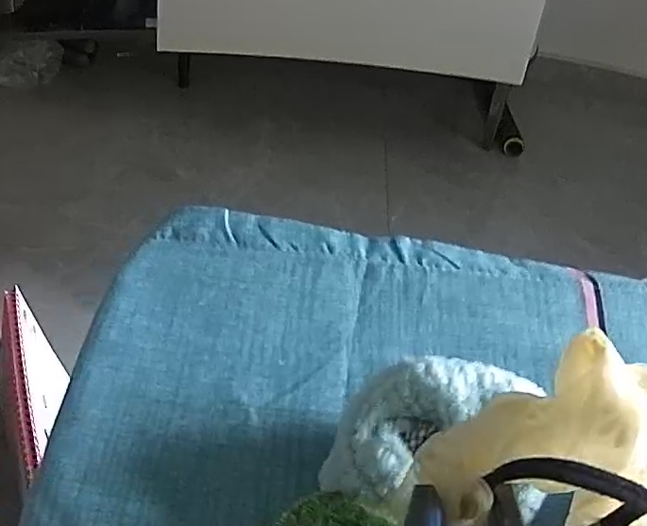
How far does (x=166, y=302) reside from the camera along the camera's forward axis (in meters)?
0.360

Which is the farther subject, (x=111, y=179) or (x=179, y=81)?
(x=179, y=81)

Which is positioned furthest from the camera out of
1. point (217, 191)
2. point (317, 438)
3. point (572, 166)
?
point (572, 166)

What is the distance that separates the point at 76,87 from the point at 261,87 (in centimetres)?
39.2

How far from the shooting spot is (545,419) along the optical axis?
0.137 m

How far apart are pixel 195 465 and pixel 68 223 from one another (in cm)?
86.5

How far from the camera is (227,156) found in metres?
1.218

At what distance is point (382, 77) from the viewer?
4.870 ft

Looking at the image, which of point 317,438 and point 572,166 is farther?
point 572,166

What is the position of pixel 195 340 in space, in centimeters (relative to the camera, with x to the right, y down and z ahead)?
(-6.4, 3.7, 34.1)

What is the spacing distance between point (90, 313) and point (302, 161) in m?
0.473

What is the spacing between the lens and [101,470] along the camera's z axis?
0.913 feet

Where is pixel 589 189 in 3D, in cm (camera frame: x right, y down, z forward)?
(48.7, -14.4, 123.9)

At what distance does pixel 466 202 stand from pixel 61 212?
666mm

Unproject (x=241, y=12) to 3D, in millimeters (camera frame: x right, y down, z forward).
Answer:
(-140, -392, 1061)

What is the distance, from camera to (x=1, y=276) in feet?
3.185

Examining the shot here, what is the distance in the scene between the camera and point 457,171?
4.060 feet

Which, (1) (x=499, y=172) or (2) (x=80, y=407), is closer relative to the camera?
(2) (x=80, y=407)

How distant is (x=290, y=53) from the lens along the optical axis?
1107mm

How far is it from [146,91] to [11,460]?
875 millimetres

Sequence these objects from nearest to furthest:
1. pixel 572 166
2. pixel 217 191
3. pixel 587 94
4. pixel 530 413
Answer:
pixel 530 413
pixel 217 191
pixel 572 166
pixel 587 94

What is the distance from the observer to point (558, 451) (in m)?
0.133

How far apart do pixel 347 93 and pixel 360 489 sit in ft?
4.127
